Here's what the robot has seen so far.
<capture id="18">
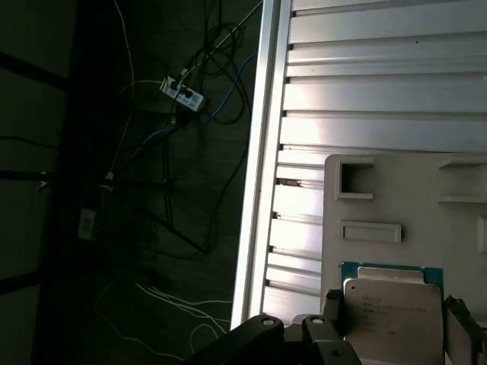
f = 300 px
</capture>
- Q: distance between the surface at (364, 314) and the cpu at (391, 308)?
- ~1.3 cm.
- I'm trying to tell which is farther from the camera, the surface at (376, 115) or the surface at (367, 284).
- The surface at (376, 115).
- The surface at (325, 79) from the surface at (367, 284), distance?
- ~24.7 cm.
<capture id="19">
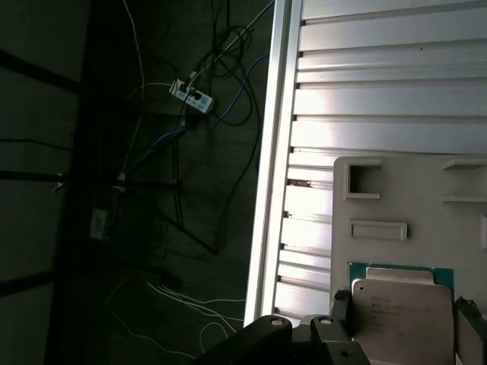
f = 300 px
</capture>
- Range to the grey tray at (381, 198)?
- ~31.4 cm.
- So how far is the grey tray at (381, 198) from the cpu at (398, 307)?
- ~19.2 cm.
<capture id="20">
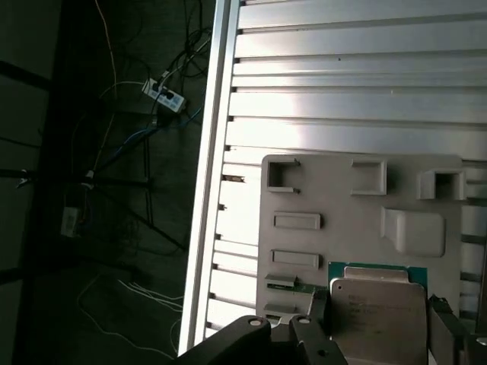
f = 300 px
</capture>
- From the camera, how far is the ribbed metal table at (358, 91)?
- ~34.4 cm.
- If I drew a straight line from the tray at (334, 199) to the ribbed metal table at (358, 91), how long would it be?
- ~12.7 cm.
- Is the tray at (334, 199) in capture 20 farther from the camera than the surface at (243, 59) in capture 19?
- No.
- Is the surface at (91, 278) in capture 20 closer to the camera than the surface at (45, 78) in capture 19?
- No.
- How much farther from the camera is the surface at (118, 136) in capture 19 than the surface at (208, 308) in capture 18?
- 27.7 cm.
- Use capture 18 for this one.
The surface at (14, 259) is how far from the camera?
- ~131.6 cm.
